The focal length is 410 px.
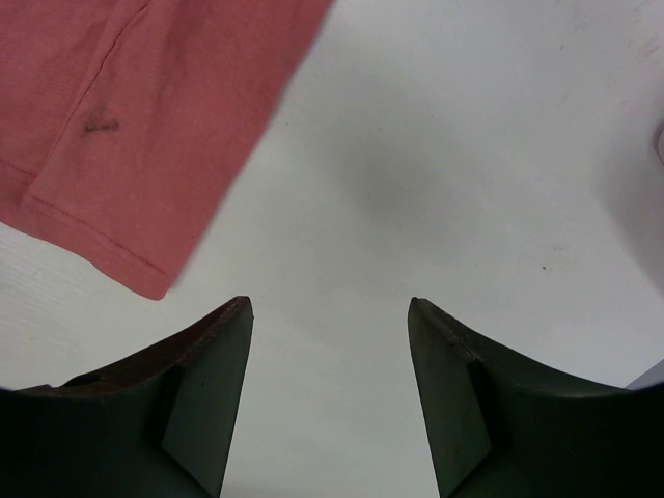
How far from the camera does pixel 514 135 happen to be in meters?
0.24

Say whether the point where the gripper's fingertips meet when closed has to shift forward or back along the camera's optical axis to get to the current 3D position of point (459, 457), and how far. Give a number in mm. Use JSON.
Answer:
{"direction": "back", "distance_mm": 61}

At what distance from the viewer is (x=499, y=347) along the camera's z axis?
0.306ft

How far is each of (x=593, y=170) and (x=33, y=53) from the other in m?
0.31

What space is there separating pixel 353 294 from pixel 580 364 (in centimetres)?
21.3

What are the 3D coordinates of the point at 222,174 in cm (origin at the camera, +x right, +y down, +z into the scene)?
(-5.8, -4.0, 22.4)

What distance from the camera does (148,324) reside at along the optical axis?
269 millimetres

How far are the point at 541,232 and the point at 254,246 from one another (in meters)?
0.19

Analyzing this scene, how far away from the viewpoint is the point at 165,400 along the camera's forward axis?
7.4 centimetres

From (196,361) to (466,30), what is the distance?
0.21 meters

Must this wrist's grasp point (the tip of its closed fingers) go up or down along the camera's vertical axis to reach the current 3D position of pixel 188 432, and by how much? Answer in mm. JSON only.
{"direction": "down", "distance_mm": 18}

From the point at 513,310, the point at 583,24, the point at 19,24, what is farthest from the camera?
the point at 513,310

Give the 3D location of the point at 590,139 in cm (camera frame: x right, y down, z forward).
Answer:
(15.8, -6.5, 24.3)

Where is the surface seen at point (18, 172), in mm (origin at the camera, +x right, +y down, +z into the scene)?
(-161, -39, 209)

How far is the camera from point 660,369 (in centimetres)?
35.3

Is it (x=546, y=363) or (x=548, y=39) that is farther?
(x=546, y=363)

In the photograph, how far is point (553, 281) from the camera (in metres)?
0.29

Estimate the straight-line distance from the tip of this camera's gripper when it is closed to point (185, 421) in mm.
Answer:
74

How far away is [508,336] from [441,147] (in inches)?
6.44

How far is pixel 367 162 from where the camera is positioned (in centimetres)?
23.4

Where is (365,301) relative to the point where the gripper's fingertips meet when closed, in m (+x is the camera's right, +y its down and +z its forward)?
(0.025, 0.016, 0.131)

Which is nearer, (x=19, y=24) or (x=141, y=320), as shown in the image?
(x=19, y=24)

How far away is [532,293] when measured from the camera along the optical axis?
0.962ft

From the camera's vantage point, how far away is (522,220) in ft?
0.86

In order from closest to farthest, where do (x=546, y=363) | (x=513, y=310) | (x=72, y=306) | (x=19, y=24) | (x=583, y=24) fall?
1. (x=19, y=24)
2. (x=583, y=24)
3. (x=72, y=306)
4. (x=513, y=310)
5. (x=546, y=363)

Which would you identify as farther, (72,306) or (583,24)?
(72,306)
